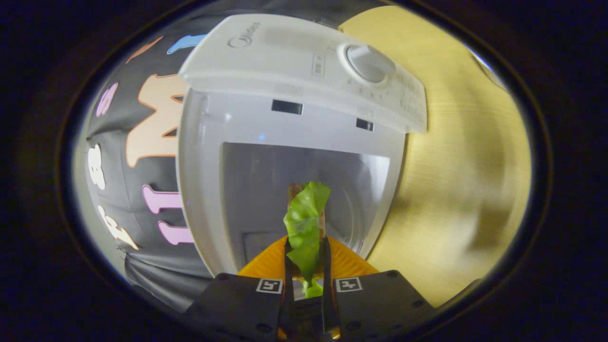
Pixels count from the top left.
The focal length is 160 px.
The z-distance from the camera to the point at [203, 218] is 3.8 in.
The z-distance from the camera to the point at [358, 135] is 5.3 in.
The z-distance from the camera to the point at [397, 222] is 7.5 in.
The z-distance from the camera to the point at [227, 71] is 2.1 in.
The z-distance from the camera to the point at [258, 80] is 2.7 in.
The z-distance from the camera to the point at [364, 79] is 3.2 in.
